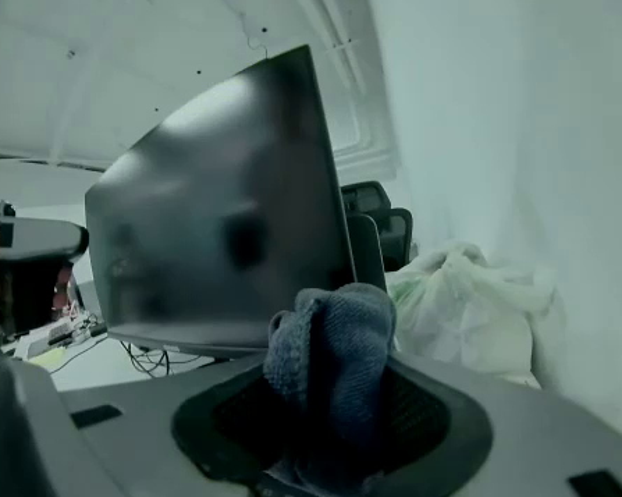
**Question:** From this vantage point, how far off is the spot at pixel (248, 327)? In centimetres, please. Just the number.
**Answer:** 23.6

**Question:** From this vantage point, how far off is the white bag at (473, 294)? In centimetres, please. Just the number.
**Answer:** 24.4

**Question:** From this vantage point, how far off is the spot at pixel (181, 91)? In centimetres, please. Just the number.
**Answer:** 246.0

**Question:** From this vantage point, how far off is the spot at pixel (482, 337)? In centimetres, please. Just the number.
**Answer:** 21.2

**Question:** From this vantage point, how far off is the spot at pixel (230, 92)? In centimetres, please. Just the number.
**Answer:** 21.6

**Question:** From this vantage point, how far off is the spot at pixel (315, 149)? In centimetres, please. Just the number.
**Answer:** 19.0

